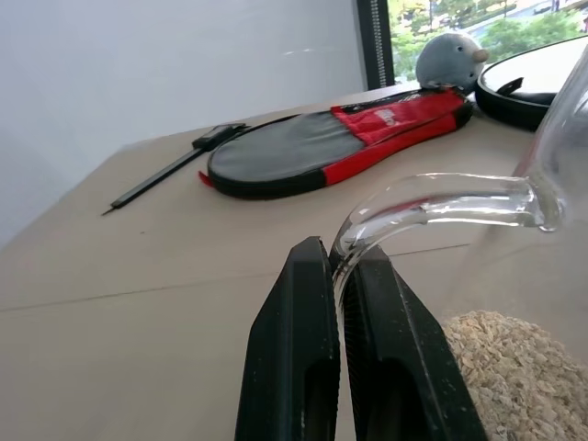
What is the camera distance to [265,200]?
0.309 metres

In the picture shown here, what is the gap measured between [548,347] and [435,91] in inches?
13.45

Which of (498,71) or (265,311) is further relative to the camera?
(498,71)

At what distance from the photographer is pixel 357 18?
3.149 feet

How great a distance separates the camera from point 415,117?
0.352m

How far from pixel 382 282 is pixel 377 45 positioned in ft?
3.459

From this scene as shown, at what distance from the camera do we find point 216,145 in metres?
0.473

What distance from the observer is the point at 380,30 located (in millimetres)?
978

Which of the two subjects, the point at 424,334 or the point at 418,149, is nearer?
the point at 424,334

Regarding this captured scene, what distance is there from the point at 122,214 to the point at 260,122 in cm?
22.4

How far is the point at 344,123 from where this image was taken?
0.380 meters

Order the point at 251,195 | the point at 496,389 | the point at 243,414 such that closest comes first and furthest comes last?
the point at 243,414
the point at 496,389
the point at 251,195

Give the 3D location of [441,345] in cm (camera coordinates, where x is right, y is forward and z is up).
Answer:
(2.4, 6.2, -2.1)

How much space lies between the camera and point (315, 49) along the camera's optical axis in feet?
3.095

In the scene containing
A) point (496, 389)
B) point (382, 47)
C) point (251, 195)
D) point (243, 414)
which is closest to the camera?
point (243, 414)

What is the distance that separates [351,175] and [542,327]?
197 mm

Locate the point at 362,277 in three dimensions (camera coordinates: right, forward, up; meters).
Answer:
(0.013, 0.073, -0.011)

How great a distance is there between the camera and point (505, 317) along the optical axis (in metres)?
0.138

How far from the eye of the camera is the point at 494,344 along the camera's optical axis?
0.412ft

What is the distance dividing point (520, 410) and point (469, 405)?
2.66 inches

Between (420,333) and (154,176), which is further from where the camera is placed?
(154,176)

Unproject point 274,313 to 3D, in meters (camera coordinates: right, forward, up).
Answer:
(-0.005, 0.067, -0.017)

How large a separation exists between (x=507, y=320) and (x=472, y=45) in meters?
0.366
